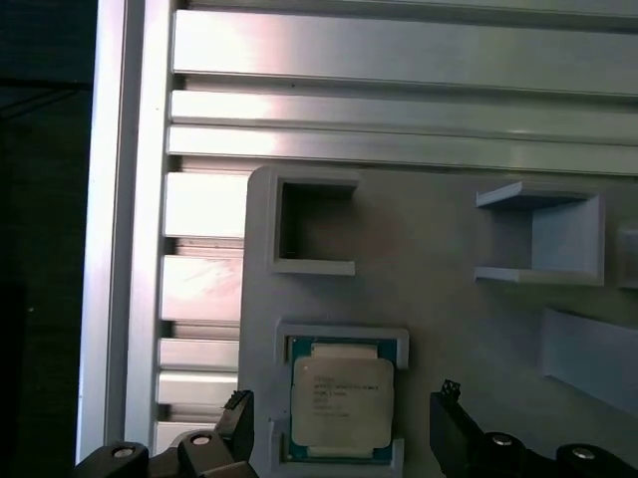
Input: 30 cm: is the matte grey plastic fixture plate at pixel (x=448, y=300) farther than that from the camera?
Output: nope
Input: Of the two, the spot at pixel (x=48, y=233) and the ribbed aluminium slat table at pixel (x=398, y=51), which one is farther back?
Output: the spot at pixel (x=48, y=233)
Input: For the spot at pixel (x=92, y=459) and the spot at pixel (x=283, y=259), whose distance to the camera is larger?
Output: the spot at pixel (x=283, y=259)
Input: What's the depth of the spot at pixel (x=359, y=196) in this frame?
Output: 19 cm
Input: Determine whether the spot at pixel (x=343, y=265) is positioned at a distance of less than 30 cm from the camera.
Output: yep
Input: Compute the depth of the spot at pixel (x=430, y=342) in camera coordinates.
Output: 18 cm
